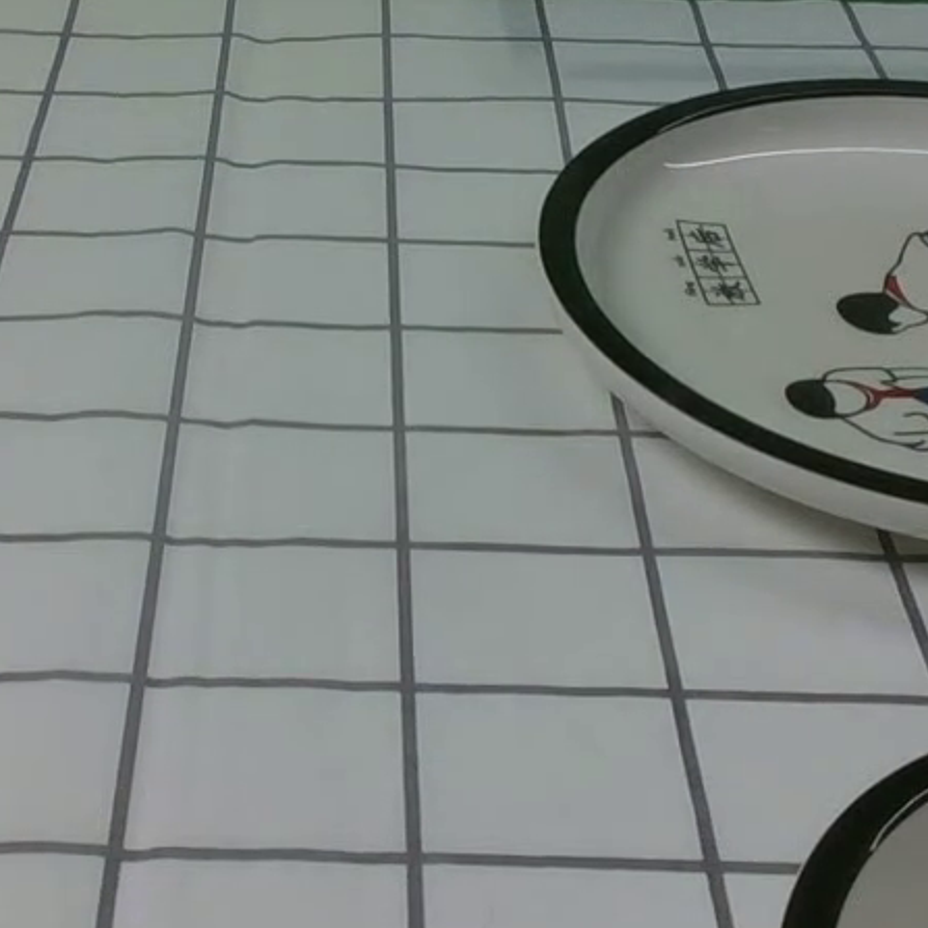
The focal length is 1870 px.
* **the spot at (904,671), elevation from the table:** 0.0 centimeters
